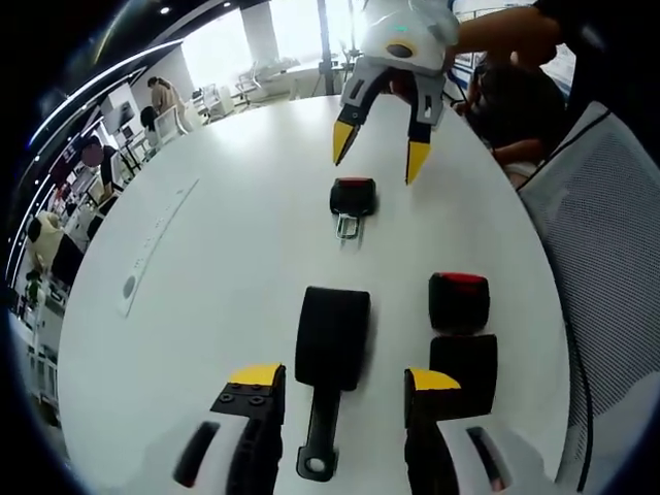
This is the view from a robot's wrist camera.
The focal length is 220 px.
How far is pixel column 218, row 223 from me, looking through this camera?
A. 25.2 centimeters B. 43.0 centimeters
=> A
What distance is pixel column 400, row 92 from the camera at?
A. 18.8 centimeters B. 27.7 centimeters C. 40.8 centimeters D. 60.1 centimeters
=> A
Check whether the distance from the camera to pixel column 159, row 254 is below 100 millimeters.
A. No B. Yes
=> A
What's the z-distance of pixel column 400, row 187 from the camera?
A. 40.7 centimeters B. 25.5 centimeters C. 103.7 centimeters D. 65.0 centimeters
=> B
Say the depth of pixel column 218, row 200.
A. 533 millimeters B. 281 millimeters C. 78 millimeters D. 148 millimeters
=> B
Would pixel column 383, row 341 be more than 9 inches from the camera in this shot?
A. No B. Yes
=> A
